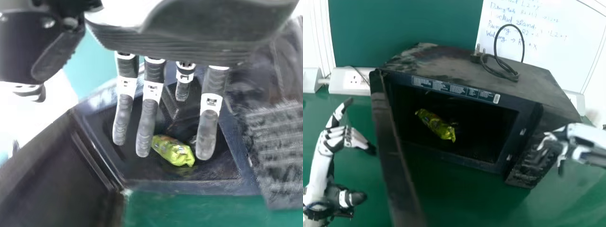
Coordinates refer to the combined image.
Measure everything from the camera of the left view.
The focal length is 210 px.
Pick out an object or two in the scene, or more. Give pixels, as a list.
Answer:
- packet [173,150]

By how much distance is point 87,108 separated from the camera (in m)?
0.416

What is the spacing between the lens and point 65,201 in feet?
1.223

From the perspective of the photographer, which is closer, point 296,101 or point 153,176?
point 296,101

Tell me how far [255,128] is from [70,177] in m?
0.365

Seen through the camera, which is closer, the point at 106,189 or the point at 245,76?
the point at 245,76

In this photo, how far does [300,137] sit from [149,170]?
36.2cm

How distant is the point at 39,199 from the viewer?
329mm

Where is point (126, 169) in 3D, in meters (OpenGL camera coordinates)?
(-0.064, -0.139, -0.506)

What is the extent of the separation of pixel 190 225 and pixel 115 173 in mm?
235

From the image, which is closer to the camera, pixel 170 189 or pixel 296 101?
pixel 296 101

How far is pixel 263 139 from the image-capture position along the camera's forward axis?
8.18 inches

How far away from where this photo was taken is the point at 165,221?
37.0 cm

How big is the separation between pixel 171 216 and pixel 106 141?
222mm

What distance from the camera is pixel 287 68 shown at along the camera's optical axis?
0.156m

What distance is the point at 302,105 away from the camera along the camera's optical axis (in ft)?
0.535

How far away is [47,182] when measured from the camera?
357mm

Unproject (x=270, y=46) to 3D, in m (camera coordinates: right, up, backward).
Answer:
(0.105, 0.058, -0.156)
